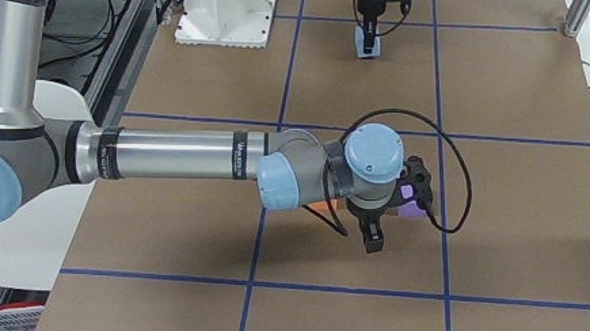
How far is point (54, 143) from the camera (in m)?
0.692
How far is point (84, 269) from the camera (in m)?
1.034
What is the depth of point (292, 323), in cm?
97.2
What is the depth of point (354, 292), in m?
1.008
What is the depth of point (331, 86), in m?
1.322
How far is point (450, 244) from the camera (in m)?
1.067
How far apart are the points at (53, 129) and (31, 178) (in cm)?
11.3
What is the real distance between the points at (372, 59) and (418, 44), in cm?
15.3
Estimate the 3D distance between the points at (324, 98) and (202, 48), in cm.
38.8
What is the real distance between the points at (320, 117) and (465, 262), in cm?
49.5
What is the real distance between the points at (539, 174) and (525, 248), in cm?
20.0
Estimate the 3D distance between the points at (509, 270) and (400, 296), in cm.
23.4
